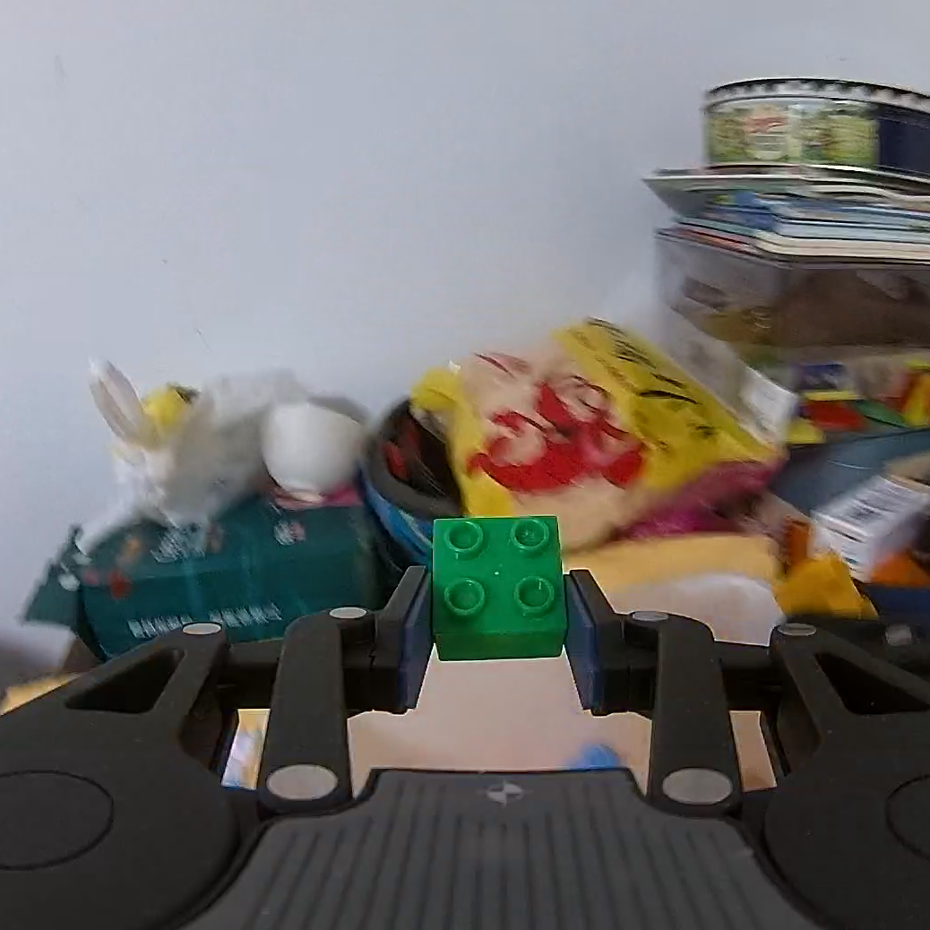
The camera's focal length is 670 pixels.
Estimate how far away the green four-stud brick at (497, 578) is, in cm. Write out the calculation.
Actual size ≈ 3.1 cm
Endpoints: (495, 517), (500, 659)
Size in pixels = √((500 − 495)² + (659 − 517)²) = 142 px
Distance from the camera = focal length × actual size / size in pixels = 670 × 3.1 / 142 = 14.6 cm
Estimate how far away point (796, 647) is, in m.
0.09
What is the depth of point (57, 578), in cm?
51.8
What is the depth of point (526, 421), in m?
0.50
